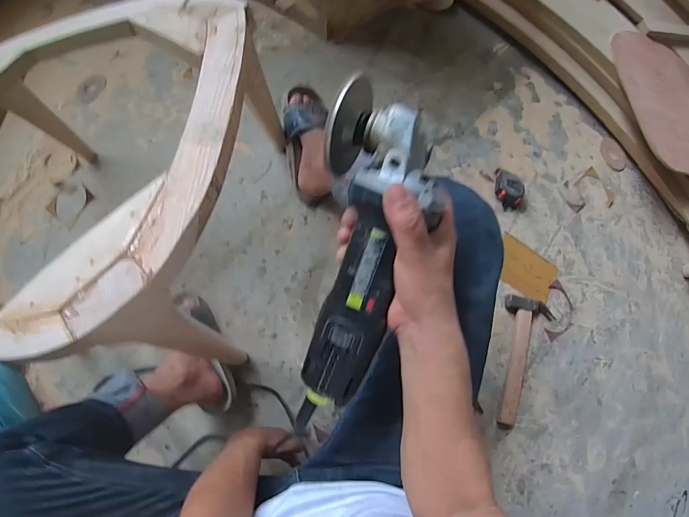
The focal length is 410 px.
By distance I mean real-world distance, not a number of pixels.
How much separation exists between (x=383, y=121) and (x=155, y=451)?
2.455 ft

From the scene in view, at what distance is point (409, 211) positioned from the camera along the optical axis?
28.6 cm

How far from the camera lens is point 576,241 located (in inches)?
33.64

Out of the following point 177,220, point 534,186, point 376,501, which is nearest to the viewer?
point 177,220

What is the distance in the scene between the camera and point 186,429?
71.0 centimetres

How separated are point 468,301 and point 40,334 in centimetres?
42.6

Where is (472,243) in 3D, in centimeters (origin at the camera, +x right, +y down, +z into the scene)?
(13.2, -1.8, 40.3)

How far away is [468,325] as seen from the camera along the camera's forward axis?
39.8 centimetres

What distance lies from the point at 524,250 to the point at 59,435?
35.96 inches

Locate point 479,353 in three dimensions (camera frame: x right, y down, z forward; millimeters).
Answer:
(150, 98, 418)

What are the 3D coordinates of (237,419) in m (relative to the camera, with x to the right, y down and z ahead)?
(-0.201, 0.308, 0.715)

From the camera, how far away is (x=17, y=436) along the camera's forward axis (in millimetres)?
292

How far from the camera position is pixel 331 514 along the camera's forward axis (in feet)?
1.193

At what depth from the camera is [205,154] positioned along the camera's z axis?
35.4 cm

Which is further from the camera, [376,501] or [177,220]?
[376,501]

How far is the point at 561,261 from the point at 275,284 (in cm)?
64.6

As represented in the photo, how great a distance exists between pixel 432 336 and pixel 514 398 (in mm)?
547

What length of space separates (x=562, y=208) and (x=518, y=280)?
0.231 m

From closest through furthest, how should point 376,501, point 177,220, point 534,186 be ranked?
1. point 177,220
2. point 376,501
3. point 534,186

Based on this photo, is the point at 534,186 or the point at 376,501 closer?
the point at 376,501

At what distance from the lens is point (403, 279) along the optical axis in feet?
1.024

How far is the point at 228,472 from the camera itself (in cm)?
38.5
